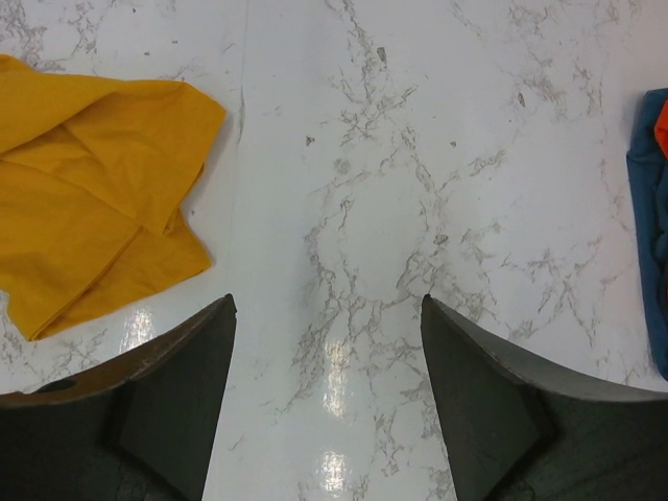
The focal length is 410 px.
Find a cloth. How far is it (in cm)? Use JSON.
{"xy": [102, 156], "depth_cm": 26.9}
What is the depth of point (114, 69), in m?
0.300
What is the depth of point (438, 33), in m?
0.351
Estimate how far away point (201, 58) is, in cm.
31.2
